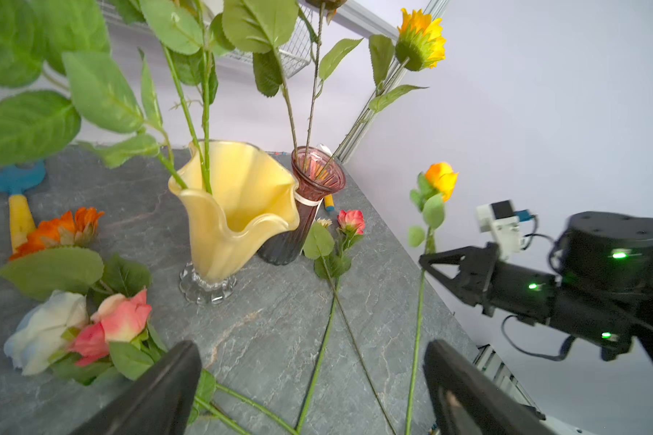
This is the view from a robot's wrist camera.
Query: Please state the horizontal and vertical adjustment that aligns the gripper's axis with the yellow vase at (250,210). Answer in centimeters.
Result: Left by 8.0 centimetres, down by 6.4 centimetres.
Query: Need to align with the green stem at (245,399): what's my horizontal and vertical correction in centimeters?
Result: Left by 8.5 centimetres, down by 27.6 centimetres.
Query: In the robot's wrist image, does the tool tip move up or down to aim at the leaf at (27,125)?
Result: Up.
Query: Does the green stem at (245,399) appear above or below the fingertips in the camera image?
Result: Below.
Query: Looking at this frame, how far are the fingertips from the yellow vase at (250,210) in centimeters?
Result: 26.9 centimetres.
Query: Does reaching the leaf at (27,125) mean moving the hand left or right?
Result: Left.
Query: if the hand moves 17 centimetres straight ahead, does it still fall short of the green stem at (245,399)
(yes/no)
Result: No.
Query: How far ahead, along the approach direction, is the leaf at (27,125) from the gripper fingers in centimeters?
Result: 6.8 centimetres.
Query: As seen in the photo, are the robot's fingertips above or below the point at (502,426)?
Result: Above.
